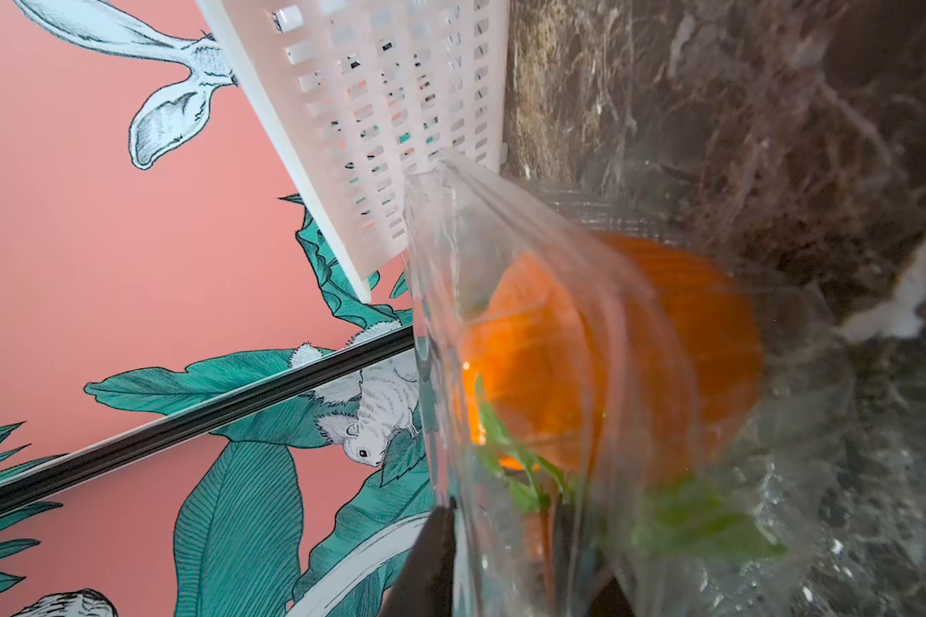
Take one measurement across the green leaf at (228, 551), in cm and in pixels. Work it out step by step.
Real size ≈ 19.0 cm
Edge pixels: (174, 551), (298, 552)
Size in the image = √((298 - 174)² + (552 - 551)²) = 124 px
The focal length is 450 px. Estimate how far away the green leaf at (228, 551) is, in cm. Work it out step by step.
Depth = focal length × real size / size in the image = 450 × 19.0 / 124 = 69.0 cm
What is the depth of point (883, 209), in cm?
8.3
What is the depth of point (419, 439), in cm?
76.6
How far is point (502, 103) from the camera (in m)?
0.211
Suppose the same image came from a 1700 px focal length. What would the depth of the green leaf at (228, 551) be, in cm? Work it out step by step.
Depth = focal length × real size / size in the image = 1700 × 19.0 / 124 = 260.5 cm
